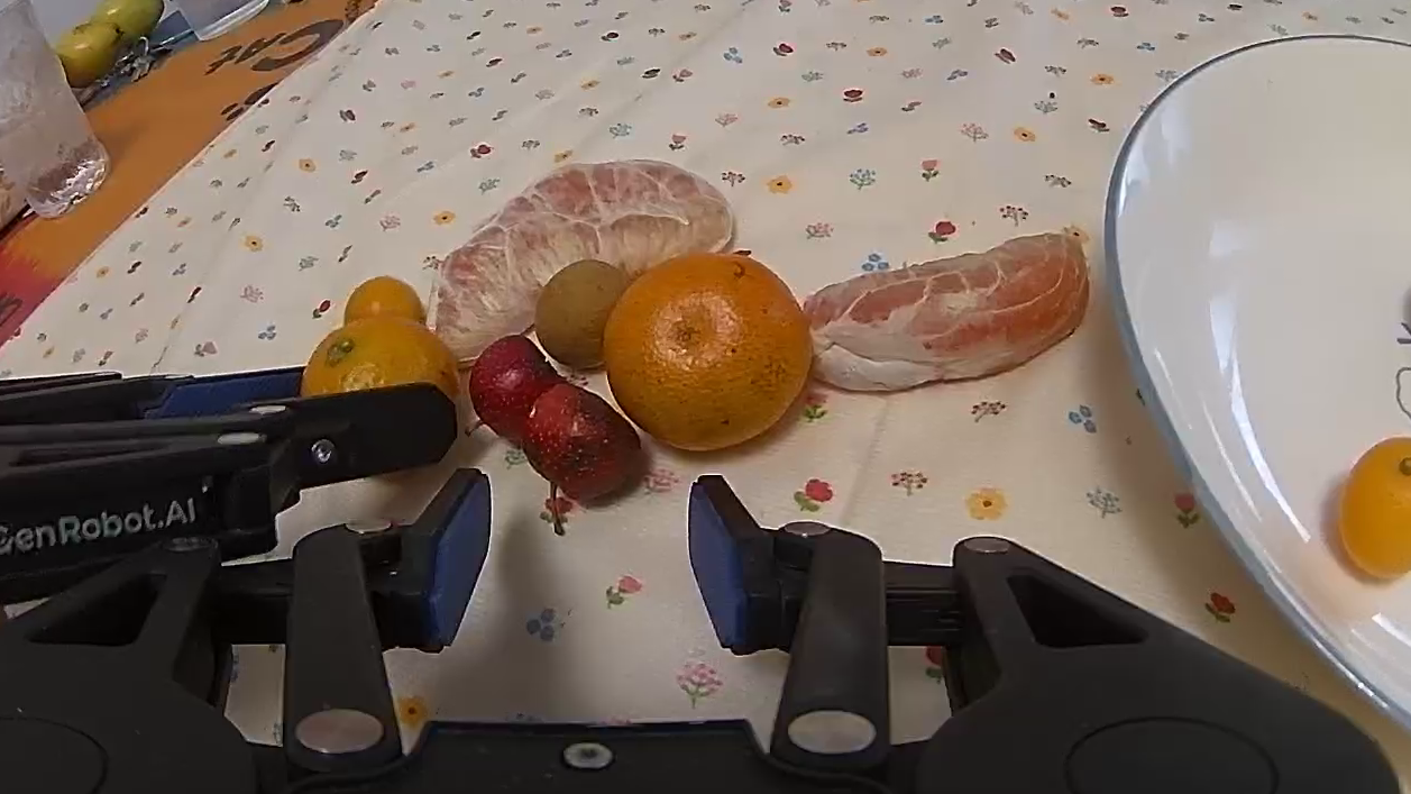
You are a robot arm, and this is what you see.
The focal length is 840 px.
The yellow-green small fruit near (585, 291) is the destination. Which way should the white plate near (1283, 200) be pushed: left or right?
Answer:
left
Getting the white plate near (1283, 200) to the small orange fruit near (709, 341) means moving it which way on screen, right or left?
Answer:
left
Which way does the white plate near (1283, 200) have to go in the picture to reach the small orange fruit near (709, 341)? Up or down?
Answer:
down
